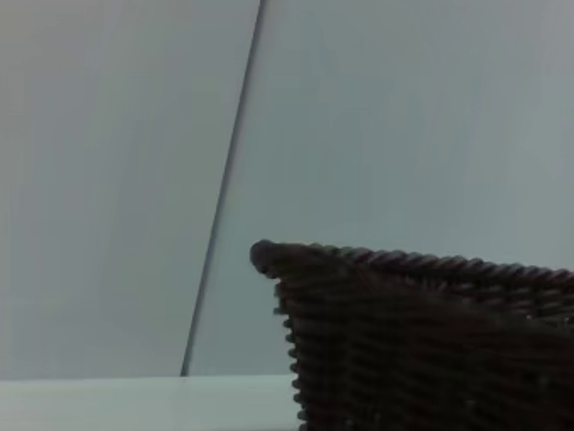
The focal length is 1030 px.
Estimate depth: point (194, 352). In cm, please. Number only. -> 59.1
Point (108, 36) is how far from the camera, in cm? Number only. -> 49.6
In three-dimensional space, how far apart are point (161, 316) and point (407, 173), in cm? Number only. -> 17.9
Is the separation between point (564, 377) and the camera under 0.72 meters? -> Yes
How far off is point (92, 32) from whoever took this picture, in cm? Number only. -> 49.0
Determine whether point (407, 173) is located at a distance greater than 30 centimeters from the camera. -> Yes
